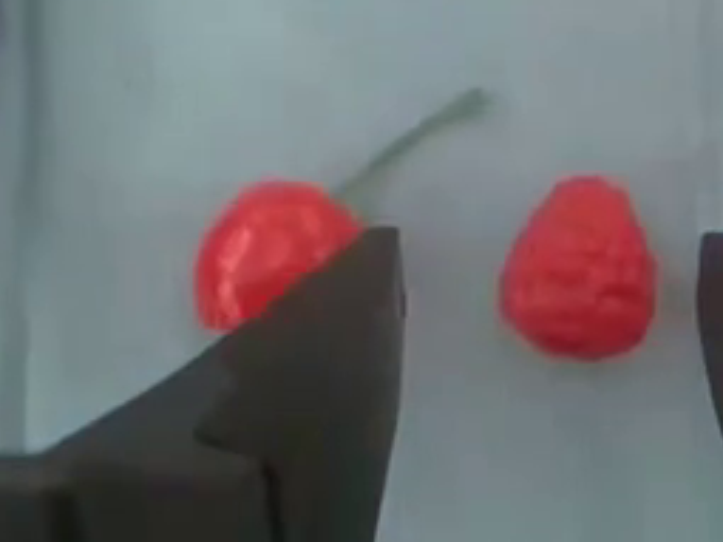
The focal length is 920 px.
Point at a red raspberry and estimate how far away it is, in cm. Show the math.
Pixel: (574, 293)
Endpoints: (578, 177), (578, 358)
Size in pixels = 358 - 177 = 181 px
Actual size ~ 2.8 cm
Depth = focal length * actual size / size in pixels = 920 * 2.8 / 181 = 14.2 cm
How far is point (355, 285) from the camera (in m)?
0.090
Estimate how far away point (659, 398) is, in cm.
14.3
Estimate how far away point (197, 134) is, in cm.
15.0
